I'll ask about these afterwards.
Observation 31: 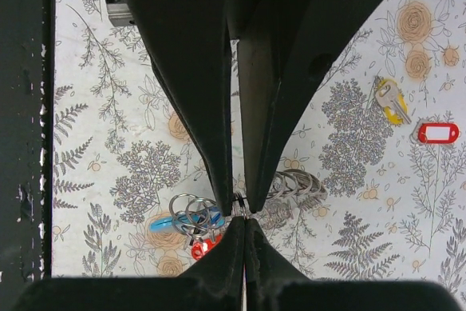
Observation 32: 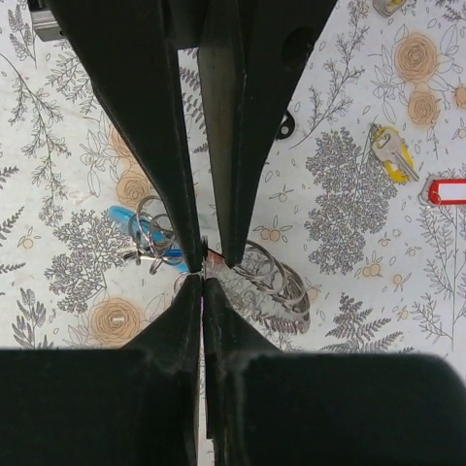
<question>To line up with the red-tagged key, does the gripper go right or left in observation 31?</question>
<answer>right</answer>
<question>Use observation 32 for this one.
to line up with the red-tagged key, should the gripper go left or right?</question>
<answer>right</answer>
